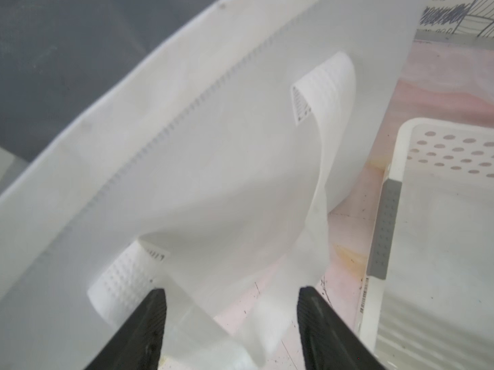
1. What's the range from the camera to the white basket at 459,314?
221 millimeters
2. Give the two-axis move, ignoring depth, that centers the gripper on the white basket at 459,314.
222 millimeters to the right and 128 millimeters down
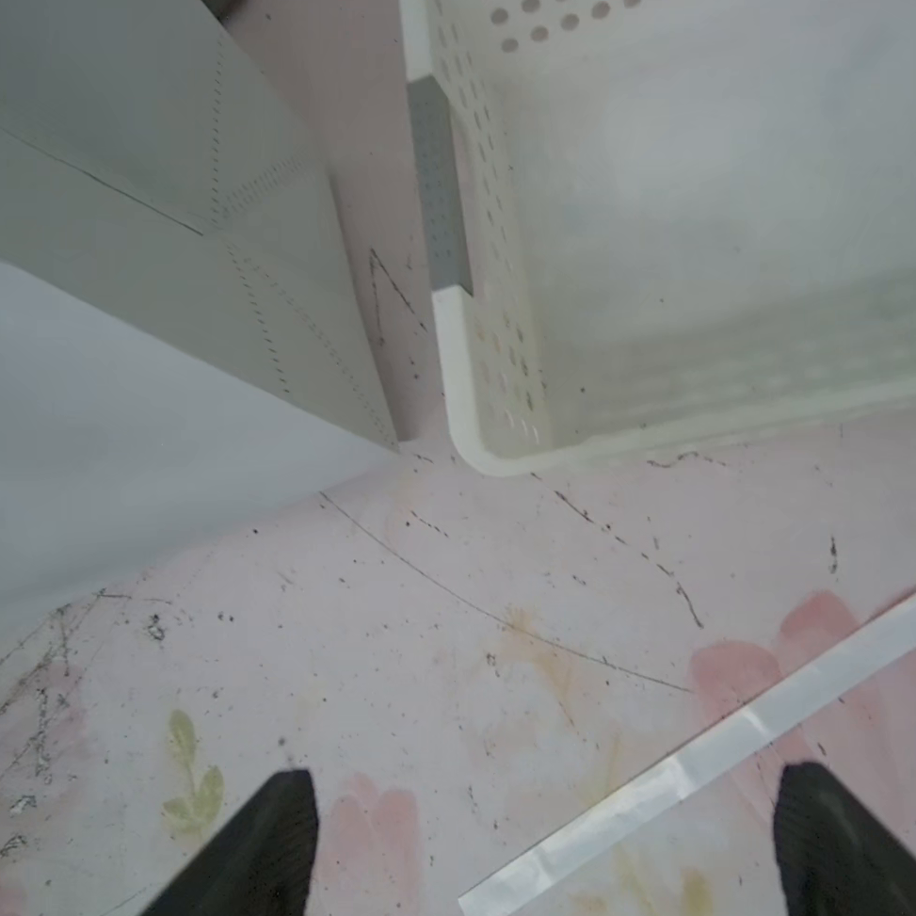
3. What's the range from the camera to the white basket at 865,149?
273 millimeters
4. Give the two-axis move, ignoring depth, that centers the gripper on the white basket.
138 millimeters to the right and 71 millimeters up
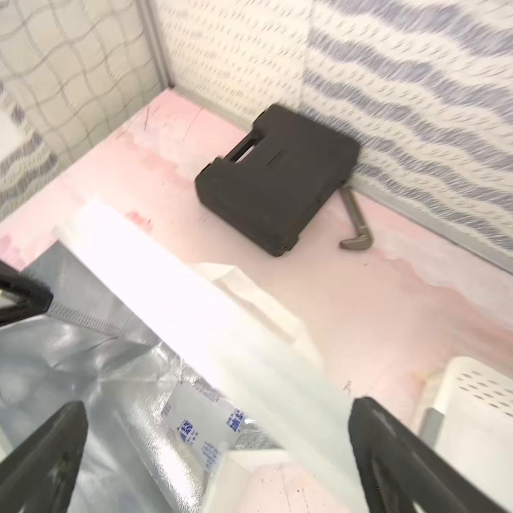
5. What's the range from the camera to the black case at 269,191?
456 millimeters
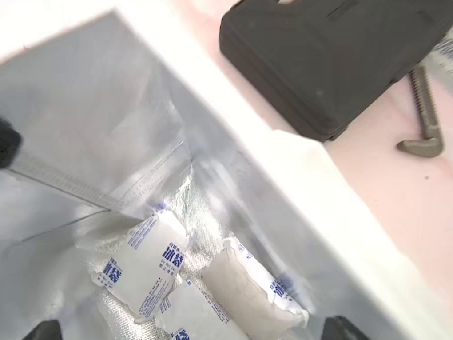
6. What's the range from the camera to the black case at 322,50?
340 millimeters
